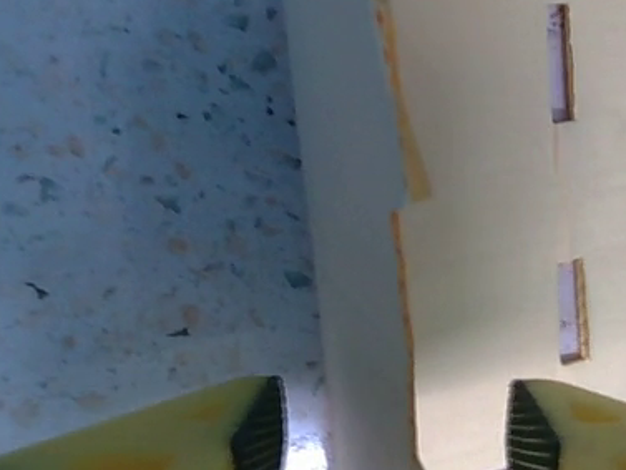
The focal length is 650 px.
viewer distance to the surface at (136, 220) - 10.1 cm
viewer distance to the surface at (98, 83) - 9.6 cm
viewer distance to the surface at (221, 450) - 7.1 cm
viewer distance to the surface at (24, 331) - 10.2 cm
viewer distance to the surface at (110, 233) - 10.1 cm
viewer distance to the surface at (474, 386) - 11.7 cm
